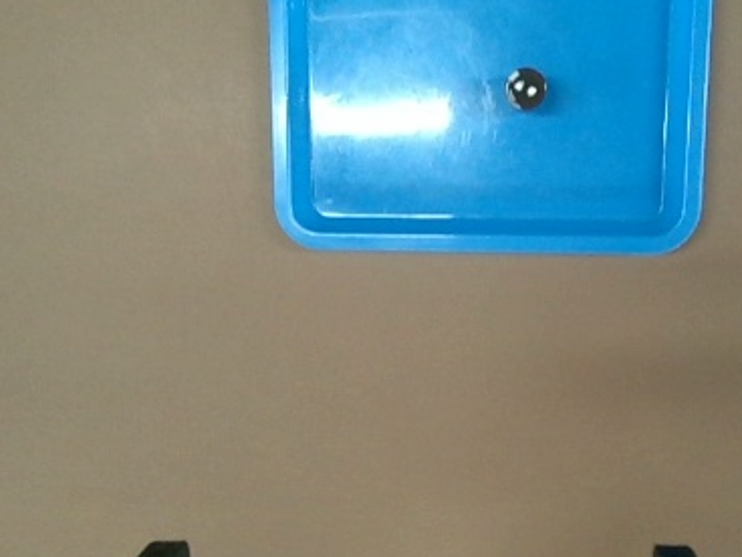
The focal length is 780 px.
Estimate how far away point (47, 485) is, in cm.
69.4
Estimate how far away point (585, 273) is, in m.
0.64
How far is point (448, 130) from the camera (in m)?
0.63
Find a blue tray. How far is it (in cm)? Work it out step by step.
Location: (412, 3)
Edges: (273, 73), (706, 73)
Span in pixels = 706 - 273 = 433 px
Real span: about 33.2 cm
Distance from the camera = focal length * real span / span in pixels = 780 * 33.2 / 433 = 59.8 cm
